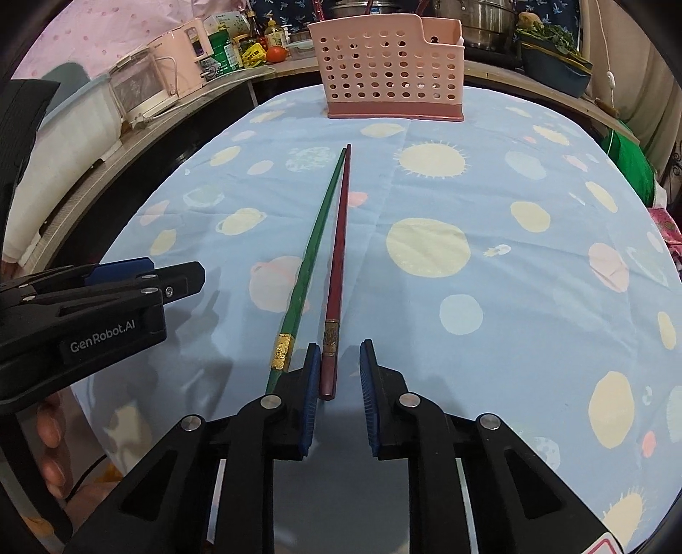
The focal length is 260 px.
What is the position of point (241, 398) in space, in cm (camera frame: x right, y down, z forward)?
(-5.3, 5.8, 12.2)

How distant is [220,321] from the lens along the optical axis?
151 mm

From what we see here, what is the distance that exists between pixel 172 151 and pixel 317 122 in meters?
0.459

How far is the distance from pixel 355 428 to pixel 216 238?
17.4 cm

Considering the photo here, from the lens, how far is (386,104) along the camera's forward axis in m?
0.274

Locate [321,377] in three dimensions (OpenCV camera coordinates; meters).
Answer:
(-0.010, 0.043, 0.118)

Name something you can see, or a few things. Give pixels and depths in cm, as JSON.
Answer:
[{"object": "green chopstick", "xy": [298, 289], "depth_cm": 15.2}, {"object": "pink perforated utensil holder", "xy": [392, 68], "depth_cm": 22.9}, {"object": "red chopstick", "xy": [336, 272], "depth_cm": 15.4}]

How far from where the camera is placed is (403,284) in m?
0.146

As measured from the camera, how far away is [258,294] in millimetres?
158

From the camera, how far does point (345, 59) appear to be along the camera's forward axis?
0.233 meters

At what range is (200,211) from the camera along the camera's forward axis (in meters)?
0.226

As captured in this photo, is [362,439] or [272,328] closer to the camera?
[362,439]

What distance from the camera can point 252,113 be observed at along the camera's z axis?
1.337ft

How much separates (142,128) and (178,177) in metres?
0.281

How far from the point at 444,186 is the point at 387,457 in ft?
0.628

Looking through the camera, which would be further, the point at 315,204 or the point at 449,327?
the point at 315,204

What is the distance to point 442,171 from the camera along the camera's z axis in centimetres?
20.1

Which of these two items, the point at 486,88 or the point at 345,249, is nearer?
the point at 345,249
